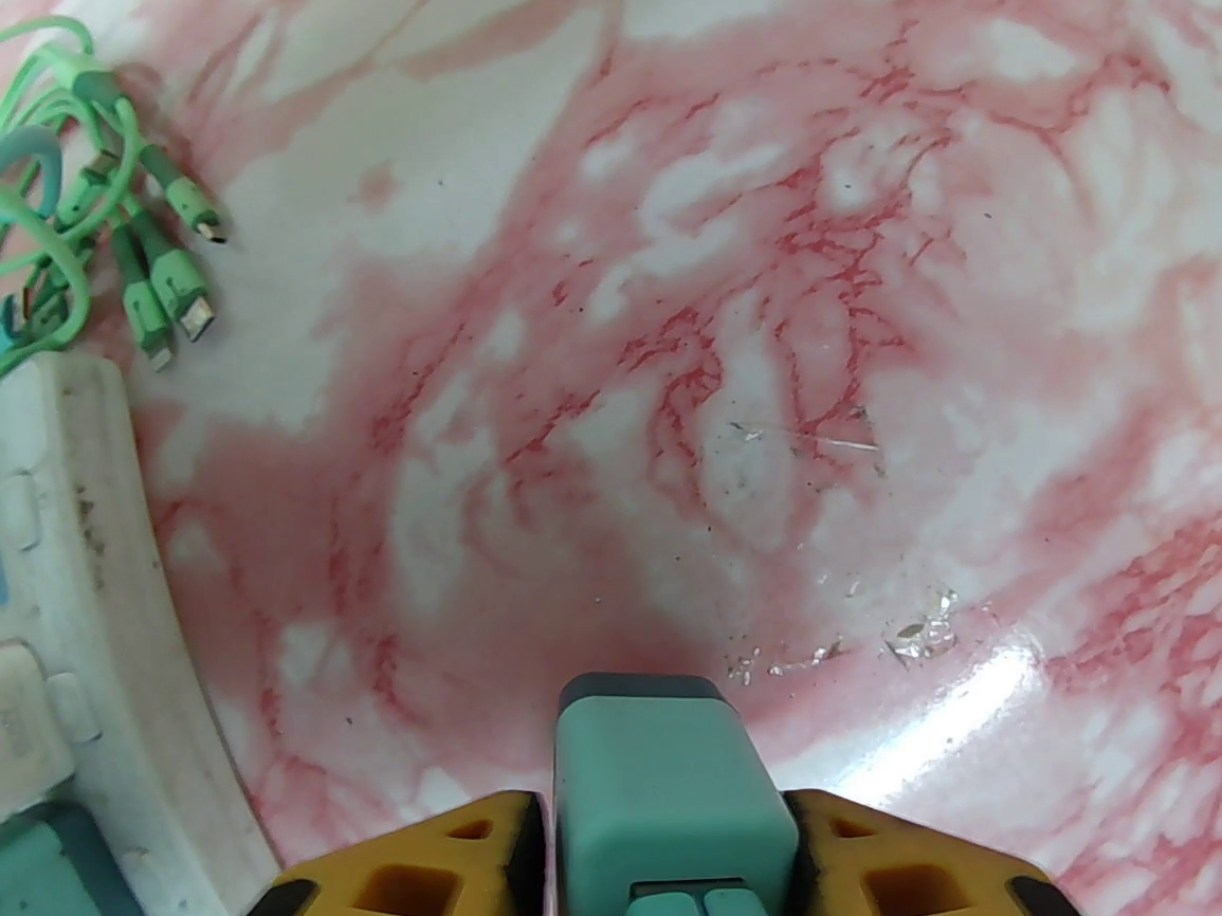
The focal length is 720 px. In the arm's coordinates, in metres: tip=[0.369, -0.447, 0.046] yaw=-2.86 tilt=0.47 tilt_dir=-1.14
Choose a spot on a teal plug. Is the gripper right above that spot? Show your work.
Teal plug: pixel (648, 738)
Going straight down, the gripper lands at: (617, 797)
Error right in the image: about 0.004 m
Error up in the image: about 0.011 m
Image right, in the arm's axes = (cos(yaw), sin(yaw)) = (cos(-2.86), sin(-2.86)) = (-0.961, -0.278)
Image up, in the arm's axes = (-sin(yaw), cos(yaw)) = (0.278, -0.961)
Move = error right * image right + error up * image up = 0.004 * (-0.961, -0.278) + 0.011 * (0.278, -0.961) = (-0.001, -0.012) m
Goal = tip + move = (0.369, -0.447) + (-0.001, -0.012) = (0.368, -0.459) m
Length of the move = sqrt((-0.001)^2 + (-0.012)^2) = 0.012 m
Lined up (within 0.02 m)? 0.012 < 0.02, so yes
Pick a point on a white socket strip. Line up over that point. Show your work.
White socket strip: pixel (83, 557)
Going straight down, the gripper lands at: (617, 797)
Error right in the image: about -0.107 m
Error up in the image: about 0.028 m
Image right, in the arm's axes = (cos(yaw), sin(yaw)) = (cos(-2.86), sin(-2.86)) = (-0.961, -0.278)
Image up, in the arm's axes = (-sin(yaw), cos(yaw)) = (0.278, -0.961)
Move = error right * image right + error up * image up = -0.107 * (-0.961, -0.278) + 0.028 * (0.278, -0.961) = (0.111, 0.003) m
Goal = tip + move = (0.369, -0.447) + (0.111, 0.003) = (0.480, -0.444) m
Length of the move = sqrt(0.111^2 + 0.003^2) = 0.111 m
Already lined up (within 0.02 m)? 0.111 >= 0.02, so no
